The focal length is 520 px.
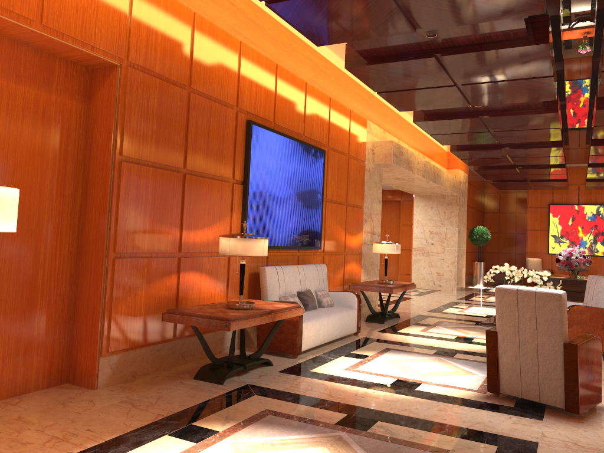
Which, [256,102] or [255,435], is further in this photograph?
[256,102]

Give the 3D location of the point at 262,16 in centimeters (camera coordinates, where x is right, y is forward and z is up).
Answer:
(-47, 625, 227)

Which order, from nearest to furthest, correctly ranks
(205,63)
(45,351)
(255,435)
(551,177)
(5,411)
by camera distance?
(255,435), (5,411), (45,351), (205,63), (551,177)

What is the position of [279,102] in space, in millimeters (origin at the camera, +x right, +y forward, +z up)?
(-285, 6567, 1290)

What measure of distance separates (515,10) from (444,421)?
133 inches

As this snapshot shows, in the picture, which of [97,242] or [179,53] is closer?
[97,242]

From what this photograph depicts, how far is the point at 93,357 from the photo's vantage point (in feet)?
13.7

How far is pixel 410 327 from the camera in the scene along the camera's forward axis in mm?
8010

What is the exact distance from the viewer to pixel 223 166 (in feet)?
18.2

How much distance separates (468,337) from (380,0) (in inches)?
193

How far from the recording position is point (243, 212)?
19.2ft

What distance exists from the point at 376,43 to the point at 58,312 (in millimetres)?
4004

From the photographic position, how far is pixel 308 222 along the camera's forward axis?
23.7 feet

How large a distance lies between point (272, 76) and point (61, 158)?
296 cm

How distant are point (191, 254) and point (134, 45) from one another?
2.00m

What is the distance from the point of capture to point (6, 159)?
3.82 m

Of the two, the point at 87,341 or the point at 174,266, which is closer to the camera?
the point at 87,341

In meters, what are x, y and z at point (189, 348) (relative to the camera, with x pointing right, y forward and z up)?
(-1.11, 5.16, -1.41)

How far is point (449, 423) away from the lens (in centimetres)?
375

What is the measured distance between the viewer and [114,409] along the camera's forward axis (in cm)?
372

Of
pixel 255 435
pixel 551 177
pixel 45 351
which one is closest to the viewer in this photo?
pixel 255 435

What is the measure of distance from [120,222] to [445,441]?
294 centimetres

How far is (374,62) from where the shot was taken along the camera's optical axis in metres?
5.94
